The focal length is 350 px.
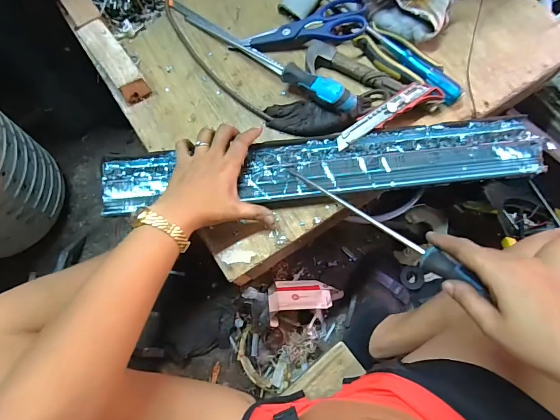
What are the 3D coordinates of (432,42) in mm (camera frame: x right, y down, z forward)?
(236, -261, 549)

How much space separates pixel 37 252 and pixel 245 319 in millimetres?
501

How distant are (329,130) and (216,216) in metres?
0.204

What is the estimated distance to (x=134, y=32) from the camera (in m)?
0.539

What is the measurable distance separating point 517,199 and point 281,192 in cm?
55.5

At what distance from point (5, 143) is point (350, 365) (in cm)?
68.9

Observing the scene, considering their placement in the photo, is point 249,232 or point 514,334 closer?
point 514,334

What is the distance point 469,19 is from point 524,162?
0.827ft

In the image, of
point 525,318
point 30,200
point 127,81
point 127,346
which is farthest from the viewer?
point 30,200

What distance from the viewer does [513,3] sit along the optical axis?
0.567 meters

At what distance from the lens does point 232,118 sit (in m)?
0.503

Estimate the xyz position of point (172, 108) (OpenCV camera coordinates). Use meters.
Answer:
(-0.157, -0.148, 0.510)

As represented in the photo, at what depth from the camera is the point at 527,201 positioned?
714 mm

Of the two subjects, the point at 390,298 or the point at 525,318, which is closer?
the point at 525,318

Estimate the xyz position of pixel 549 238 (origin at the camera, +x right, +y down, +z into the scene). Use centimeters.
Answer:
(32.3, 3.4, 42.5)

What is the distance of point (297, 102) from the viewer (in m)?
0.512

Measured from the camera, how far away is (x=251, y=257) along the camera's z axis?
0.447 metres

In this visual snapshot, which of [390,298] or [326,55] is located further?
[390,298]

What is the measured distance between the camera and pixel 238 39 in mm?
544

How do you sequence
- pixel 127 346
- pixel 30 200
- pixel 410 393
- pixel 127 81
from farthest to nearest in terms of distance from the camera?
pixel 30 200, pixel 127 81, pixel 410 393, pixel 127 346

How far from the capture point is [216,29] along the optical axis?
54.7 cm

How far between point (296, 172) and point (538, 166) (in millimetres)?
316

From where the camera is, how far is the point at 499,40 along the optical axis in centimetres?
54.7
